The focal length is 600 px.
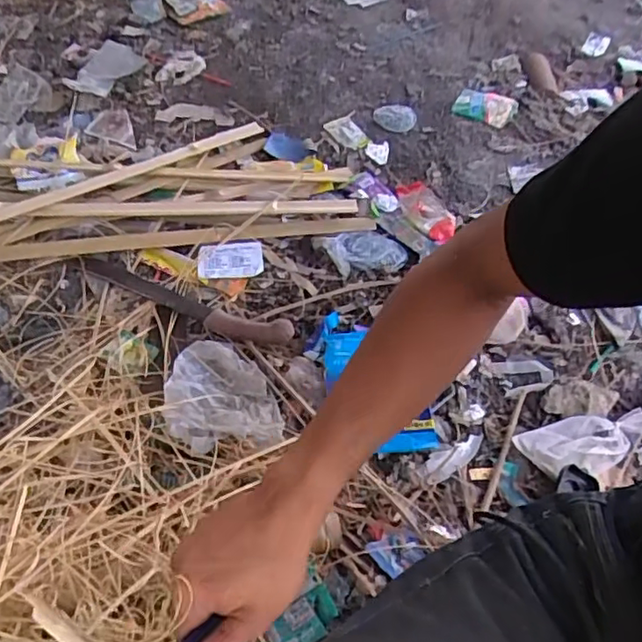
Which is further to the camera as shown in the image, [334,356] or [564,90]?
[564,90]

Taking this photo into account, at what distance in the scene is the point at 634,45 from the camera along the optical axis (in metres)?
1.53

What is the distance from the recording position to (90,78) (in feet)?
4.06

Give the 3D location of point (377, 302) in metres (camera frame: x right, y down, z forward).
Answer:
(0.088, -0.029, 0.953)

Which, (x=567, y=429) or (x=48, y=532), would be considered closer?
(x=48, y=532)

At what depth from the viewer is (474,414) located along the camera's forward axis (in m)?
0.86

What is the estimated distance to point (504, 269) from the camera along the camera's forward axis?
18.05 inches

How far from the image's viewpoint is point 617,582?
0.42 metres

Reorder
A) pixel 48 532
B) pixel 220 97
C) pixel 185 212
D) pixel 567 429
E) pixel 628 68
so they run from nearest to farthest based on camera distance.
pixel 48 532
pixel 567 429
pixel 185 212
pixel 220 97
pixel 628 68

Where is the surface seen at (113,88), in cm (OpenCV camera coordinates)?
(-43.4, -48.6, 124.0)

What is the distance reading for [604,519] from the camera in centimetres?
47.4

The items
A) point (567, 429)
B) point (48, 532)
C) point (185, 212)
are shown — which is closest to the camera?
point (48, 532)

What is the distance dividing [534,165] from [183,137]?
27.44 inches

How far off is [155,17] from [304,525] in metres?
1.32

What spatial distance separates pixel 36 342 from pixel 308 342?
1.320 ft

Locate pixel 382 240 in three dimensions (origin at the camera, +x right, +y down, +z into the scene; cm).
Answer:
(10.5, -13.9, 104.3)

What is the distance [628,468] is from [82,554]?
702mm

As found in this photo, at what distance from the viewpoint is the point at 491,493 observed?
0.80 m

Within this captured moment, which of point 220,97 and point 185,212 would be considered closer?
point 185,212

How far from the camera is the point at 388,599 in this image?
18.57 inches

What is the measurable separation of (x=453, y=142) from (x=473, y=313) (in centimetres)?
85.1

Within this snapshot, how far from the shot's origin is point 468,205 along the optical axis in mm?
1123

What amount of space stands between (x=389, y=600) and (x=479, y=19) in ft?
4.86
